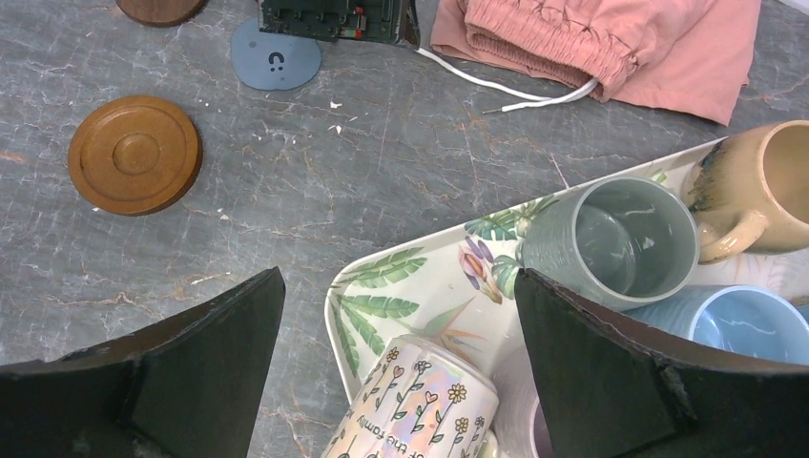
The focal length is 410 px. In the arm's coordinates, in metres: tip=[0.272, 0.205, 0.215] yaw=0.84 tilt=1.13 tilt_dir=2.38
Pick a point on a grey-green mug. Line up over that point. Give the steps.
Grey-green mug: at (611, 242)
Spot straight below the gripper: (386, 308)
Error right in the picture ≈ 0.193 m
Error up in the picture ≈ 0.055 m
Picture right, in the arm's axes = (cos(yaw), sin(yaw)) = (cos(0.84), sin(0.84)) = (0.667, 0.745)
Picture up, in the arm's axes = (-sin(yaw), cos(yaw)) = (-0.745, 0.667)
Move = error right × picture right + error up × picture up = 0.193 × (0.667, 0.745) + 0.055 × (-0.745, 0.667) = (0.088, 0.180) m
Goal = tip + move = (0.272, 0.205) + (0.088, 0.180) = (0.360, 0.385) m
Distance to move = √(0.088² + 0.180²) = 0.200 m
Lined up to begin with (within 0.02 m)? 0.200 ≥ 0.02, so no
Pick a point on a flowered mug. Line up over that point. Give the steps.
Flowered mug: at (423, 409)
Spot straight below the gripper: (386, 308)
Error right in the picture ≈ 0.019 m
Error up in the picture ≈ -0.063 m
Picture right, in the arm's axes = (cos(yaw), sin(yaw)) = (cos(0.84), sin(0.84)) = (0.667, 0.745)
Picture up, in the arm's axes = (-sin(yaw), cos(yaw)) = (-0.745, 0.667)
Move = error right × picture right + error up × picture up = 0.019 × (0.667, 0.745) + (-0.063) × (-0.745, 0.667) = (0.060, -0.028) m
Goal = tip + move = (0.272, 0.205) + (0.060, -0.028) = (0.332, 0.177) m
Distance to move = √(0.060² + (-0.028)²) = 0.066 m
Lined up to begin with (within 0.02 m)? 0.066 ≥ 0.02, so no
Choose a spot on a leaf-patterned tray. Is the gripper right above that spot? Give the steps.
Leaf-patterned tray: at (428, 288)
Spot straight below the gripper: (386, 308)
Error right in the picture ≈ 0.035 m
Error up in the picture ≈ 0.017 m
Picture right, in the arm's axes = (cos(yaw), sin(yaw)) = (cos(0.84), sin(0.84)) = (0.667, 0.745)
Picture up, in the arm's axes = (-sin(yaw), cos(yaw)) = (-0.745, 0.667)
Move = error right × picture right + error up × picture up = 0.035 × (0.667, 0.745) + 0.017 × (-0.745, 0.667) = (0.011, 0.037) m
Goal = tip + move = (0.272, 0.205) + (0.011, 0.037) = (0.283, 0.242) m
Distance to move = √(0.011² + 0.037²) = 0.039 m
Lined up (within 0.02 m)? 0.039 ≥ 0.02, so no
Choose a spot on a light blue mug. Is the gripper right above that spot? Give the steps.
Light blue mug: at (739, 320)
Spot straight below the gripper: (386, 308)
Error right in the picture ≈ 0.270 m
Error up in the picture ≈ -0.012 m
Picture right, in the arm's axes = (cos(yaw), sin(yaw)) = (cos(0.84), sin(0.84)) = (0.667, 0.745)
Picture up, in the arm's axes = (-sin(yaw), cos(yaw)) = (-0.745, 0.667)
Move = error right × picture right + error up × picture up = 0.270 × (0.667, 0.745) + (-0.012) × (-0.745, 0.667) = (0.189, 0.193) m
Goal = tip + move = (0.272, 0.205) + (0.189, 0.193) = (0.461, 0.398) m
Distance to move = √(0.189² + 0.193²) = 0.270 m
Lined up (within 0.02 m)? 0.270 ≥ 0.02, so no
